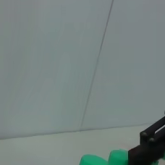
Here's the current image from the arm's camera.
how far past pixel <59, 52> is pixel <139, 111>, depth-wise
Tell me briefly.
=> Roughly 8.5 inches.
Is pixel <114, 9> less than 60 inches out from the lens? (Y/N)
=> Y
I'm trying to figure out if pixel <76, 68> or pixel <139, 78> is closer to the camera. Which? Tell me briefly.
=> The closer one is pixel <76, 68>.
Has pixel <12, 69> got more than 10 inches of space between it and the camera? (Y/N)
=> Y
